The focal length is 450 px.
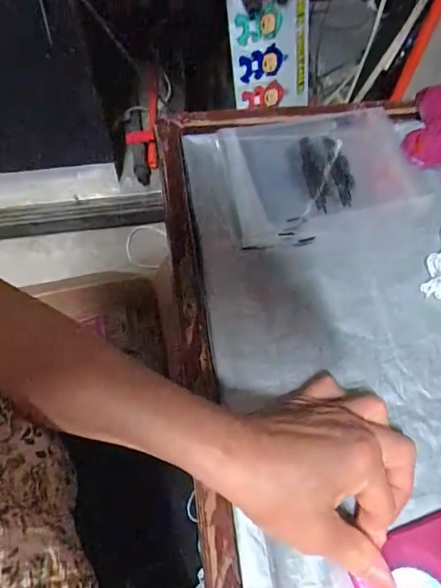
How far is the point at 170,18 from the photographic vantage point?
1.068 m

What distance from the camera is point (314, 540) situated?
25.2 centimetres

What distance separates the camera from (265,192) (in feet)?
1.421

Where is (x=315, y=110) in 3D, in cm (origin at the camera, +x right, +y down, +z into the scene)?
(10.4, -20.0, 48.5)

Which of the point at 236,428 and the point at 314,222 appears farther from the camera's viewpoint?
the point at 314,222

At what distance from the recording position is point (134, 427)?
0.252m

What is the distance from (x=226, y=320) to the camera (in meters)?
0.360

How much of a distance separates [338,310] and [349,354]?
0.040 m

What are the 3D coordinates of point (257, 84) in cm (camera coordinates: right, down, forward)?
(8.9, -51.0, 108.5)

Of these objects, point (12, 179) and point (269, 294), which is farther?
point (12, 179)

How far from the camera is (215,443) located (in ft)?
0.808

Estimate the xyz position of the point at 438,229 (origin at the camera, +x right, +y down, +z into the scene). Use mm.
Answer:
(205, -61, 420)

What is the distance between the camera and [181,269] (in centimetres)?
37.2

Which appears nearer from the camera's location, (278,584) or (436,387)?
(278,584)

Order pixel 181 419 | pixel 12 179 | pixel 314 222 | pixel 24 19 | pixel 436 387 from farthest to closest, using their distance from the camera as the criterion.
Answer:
pixel 12 179, pixel 24 19, pixel 314 222, pixel 436 387, pixel 181 419

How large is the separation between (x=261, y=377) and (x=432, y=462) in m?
0.134

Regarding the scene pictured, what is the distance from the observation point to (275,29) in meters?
1.023

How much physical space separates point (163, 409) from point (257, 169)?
0.905 ft

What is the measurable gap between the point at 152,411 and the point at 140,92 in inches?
48.41

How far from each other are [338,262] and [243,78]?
32.26 inches

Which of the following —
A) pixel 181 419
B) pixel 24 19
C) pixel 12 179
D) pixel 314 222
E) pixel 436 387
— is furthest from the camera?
pixel 12 179

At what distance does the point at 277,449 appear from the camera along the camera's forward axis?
250mm

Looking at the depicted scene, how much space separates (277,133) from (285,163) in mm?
42
